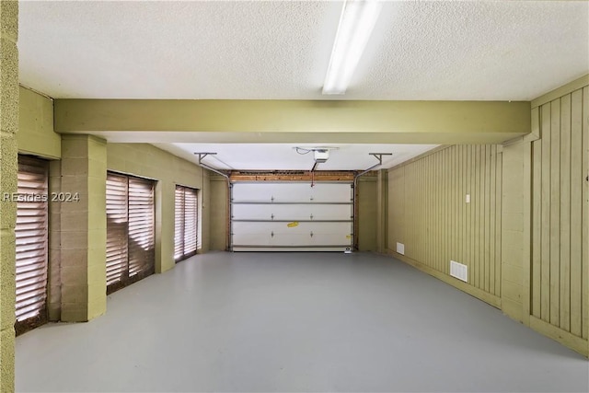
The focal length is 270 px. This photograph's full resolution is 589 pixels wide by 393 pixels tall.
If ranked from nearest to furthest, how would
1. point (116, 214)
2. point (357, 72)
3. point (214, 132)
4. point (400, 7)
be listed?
point (400, 7) → point (357, 72) → point (214, 132) → point (116, 214)

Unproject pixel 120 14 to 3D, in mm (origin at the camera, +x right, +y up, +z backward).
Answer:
(-898, 938, -1416)

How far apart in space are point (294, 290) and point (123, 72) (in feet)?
10.3

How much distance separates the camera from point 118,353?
2.13 metres

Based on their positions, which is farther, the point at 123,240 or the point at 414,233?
the point at 414,233

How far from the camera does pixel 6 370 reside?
71 centimetres

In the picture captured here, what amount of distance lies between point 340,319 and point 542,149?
8.09ft

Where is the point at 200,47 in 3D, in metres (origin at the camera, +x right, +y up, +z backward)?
(-0.59, 0.93, -1.71)

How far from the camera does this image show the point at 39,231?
8.40 ft

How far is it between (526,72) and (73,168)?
3.95m

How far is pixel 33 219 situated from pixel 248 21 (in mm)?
2627

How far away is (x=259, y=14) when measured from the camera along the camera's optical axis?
1.41 metres

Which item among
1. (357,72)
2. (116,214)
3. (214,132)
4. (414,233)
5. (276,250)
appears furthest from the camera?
(276,250)

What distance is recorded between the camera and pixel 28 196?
8.03ft

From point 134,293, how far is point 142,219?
118cm

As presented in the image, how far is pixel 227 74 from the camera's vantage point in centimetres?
206

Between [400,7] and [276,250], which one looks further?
[276,250]

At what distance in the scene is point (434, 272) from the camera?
4.58 metres

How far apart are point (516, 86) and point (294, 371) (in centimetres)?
282

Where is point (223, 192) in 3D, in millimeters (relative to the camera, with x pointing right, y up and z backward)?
(-1882, 97, -7258)

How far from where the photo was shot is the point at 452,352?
2182 millimetres

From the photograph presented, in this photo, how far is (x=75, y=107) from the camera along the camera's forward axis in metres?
2.55

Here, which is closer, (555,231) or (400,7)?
(400,7)
